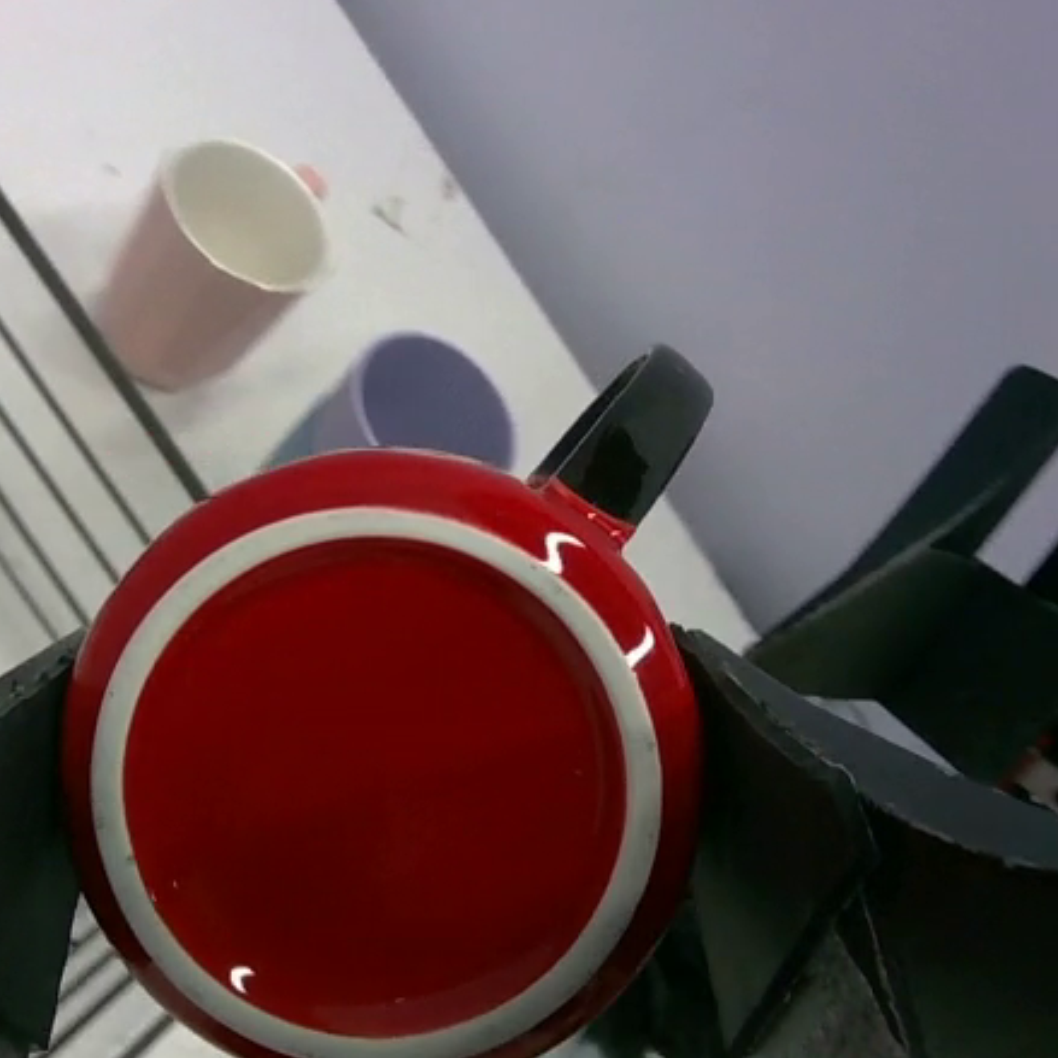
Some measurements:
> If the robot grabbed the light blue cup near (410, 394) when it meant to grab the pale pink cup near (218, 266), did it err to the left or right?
right
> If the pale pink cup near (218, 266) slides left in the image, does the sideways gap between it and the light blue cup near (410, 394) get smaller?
no
